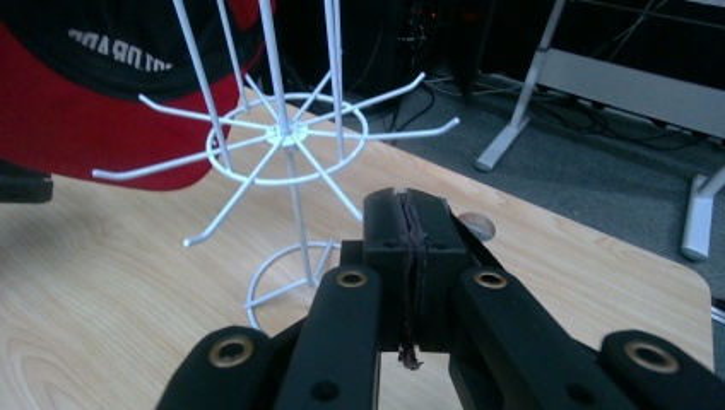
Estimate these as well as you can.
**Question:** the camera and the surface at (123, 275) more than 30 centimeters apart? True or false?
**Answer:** true

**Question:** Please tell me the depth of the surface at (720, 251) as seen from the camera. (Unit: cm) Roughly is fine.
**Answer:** I'd estimate 126 centimeters.

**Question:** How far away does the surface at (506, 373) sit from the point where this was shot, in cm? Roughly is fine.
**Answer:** It's about 5 centimeters away.

